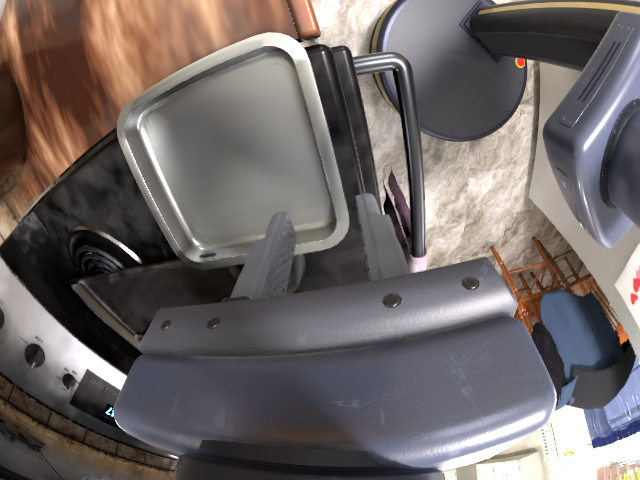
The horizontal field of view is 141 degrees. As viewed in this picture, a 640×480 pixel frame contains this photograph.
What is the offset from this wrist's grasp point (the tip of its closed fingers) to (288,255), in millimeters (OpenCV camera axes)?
(-20, 22, -17)

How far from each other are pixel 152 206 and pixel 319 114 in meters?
0.171

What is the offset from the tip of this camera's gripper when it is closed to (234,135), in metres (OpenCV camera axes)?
(-0.073, -0.071, 0.036)

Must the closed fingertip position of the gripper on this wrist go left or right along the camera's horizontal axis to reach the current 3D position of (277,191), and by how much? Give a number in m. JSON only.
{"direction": "left", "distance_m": 0.040}

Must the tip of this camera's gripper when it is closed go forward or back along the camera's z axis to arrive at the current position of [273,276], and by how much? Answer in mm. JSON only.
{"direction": "back", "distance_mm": 46}

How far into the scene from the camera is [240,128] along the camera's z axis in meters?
0.188

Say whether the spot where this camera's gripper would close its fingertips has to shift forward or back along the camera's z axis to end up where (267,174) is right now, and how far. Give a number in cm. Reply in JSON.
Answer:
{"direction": "forward", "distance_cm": 5.5}

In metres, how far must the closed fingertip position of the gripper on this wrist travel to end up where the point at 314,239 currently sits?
0.067

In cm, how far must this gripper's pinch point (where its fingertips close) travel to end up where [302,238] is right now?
7.5

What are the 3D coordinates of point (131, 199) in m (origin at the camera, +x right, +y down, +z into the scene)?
(-0.218, -0.047, 0.242)

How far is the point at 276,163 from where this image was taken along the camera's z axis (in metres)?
0.204

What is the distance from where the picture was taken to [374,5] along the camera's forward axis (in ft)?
2.258

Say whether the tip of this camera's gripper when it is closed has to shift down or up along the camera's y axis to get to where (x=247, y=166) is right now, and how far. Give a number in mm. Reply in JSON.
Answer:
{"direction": "up", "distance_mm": 48}

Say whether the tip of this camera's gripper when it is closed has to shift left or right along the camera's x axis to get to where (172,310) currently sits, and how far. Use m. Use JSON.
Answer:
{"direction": "left", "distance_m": 0.055}

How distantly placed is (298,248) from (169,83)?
173mm

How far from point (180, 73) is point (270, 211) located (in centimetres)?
14.1

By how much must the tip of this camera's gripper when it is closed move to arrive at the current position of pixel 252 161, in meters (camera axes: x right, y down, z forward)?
(-0.059, -0.051, 0.048)

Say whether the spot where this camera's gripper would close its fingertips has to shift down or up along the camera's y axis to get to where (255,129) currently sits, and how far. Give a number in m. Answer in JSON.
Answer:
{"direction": "up", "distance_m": 0.074}

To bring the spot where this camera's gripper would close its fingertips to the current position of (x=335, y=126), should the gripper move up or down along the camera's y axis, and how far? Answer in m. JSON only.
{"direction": "up", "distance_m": 0.077}

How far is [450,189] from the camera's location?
119.8cm
